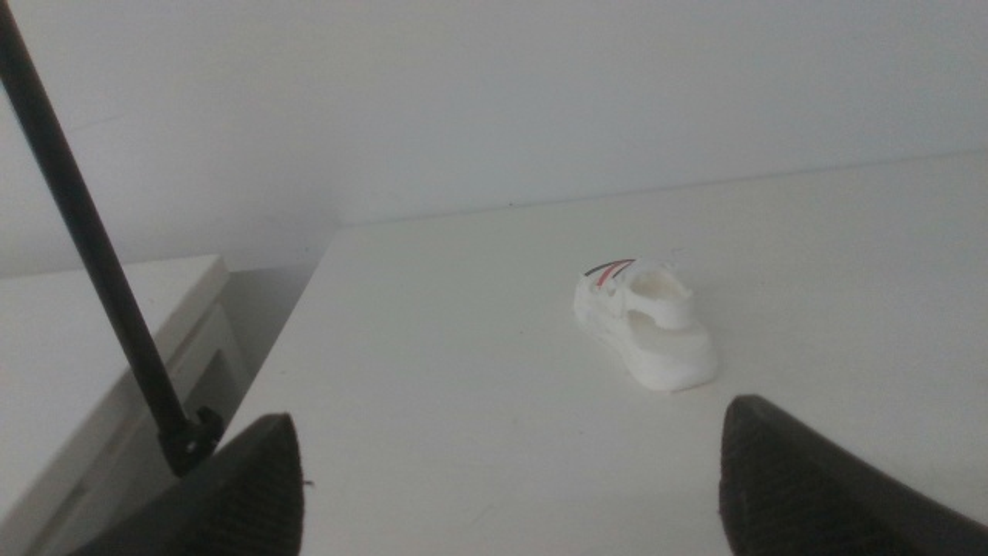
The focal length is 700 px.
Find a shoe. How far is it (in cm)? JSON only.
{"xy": [633, 301], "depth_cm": 38.1}
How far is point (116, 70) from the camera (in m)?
0.62
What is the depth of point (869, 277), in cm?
45.5
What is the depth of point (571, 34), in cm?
59.0
